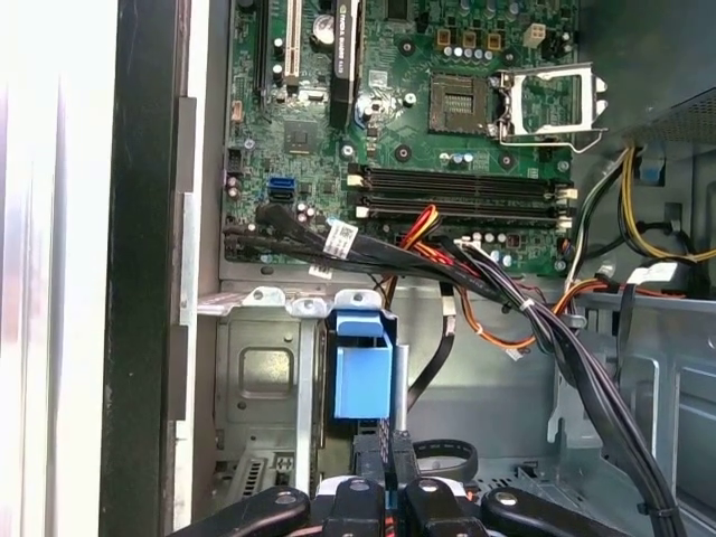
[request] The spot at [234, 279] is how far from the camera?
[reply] About 30.6 cm
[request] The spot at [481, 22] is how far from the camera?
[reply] About 31.3 cm
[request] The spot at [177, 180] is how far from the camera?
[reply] About 14.5 cm
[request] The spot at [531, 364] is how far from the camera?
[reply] About 33.6 cm
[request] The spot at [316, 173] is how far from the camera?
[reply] About 30.2 cm
